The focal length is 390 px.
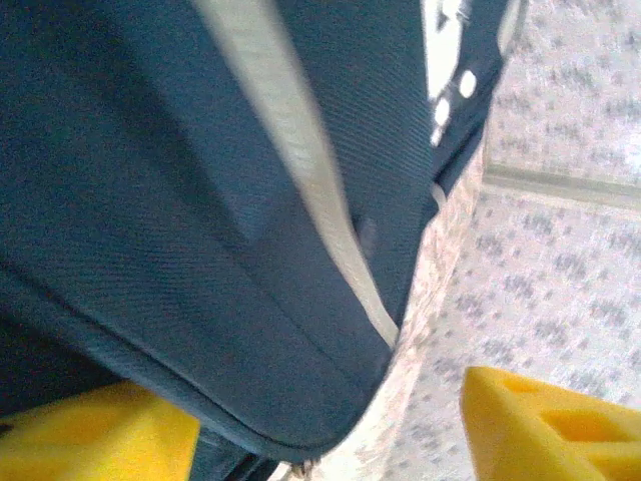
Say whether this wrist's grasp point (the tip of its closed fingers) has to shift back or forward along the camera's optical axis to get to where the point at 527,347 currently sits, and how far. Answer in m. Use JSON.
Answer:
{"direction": "forward", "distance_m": 0.538}

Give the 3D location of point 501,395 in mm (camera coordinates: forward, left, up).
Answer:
(74, -35, -29)

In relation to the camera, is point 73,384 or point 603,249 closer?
point 73,384

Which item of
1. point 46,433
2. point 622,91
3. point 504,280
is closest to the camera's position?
point 46,433

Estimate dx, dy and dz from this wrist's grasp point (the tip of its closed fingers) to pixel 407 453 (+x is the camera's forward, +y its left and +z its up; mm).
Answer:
(557, -146, -320)

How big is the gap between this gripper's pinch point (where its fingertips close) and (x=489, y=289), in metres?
0.653

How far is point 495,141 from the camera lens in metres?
0.640

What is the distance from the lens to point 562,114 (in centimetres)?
53.3

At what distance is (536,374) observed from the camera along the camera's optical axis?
61.7cm

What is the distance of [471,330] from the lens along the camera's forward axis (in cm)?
66.8

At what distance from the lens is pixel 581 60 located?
17.50 inches

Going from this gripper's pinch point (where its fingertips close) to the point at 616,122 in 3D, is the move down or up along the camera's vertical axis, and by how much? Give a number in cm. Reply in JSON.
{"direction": "up", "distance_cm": 19.0}

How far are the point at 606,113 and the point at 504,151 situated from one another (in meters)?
0.164

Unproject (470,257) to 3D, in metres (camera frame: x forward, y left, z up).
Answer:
(0.699, -0.271, -0.029)

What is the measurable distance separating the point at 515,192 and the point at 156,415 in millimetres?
746

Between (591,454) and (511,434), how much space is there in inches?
0.58

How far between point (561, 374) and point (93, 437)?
707 mm

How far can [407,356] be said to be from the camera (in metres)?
0.555

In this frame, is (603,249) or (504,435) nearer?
(504,435)

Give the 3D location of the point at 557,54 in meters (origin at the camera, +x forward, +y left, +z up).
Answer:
(0.447, -0.275, 0.213)

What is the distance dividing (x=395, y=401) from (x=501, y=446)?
1.798ft

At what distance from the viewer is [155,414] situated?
0.073 m

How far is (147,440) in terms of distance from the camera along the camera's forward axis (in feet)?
0.228

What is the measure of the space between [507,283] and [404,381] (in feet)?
0.835

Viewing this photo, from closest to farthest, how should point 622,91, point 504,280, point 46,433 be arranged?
1. point 46,433
2. point 622,91
3. point 504,280

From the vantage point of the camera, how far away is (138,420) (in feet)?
0.219

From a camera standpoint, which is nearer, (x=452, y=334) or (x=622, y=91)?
(x=622, y=91)
